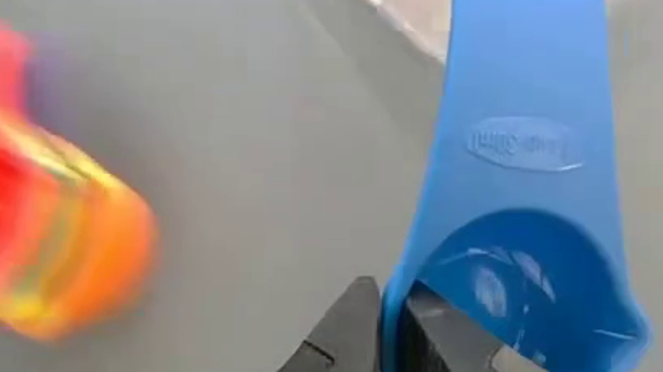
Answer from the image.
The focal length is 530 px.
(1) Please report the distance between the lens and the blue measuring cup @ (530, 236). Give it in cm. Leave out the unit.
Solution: 10.5
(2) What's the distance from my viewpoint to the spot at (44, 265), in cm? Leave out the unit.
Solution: 20.5
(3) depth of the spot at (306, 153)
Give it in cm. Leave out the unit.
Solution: 25.6
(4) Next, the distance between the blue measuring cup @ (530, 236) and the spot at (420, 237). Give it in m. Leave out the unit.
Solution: 0.027
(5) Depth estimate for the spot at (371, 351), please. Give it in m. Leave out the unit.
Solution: 0.072
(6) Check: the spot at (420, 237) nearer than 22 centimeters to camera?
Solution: Yes.
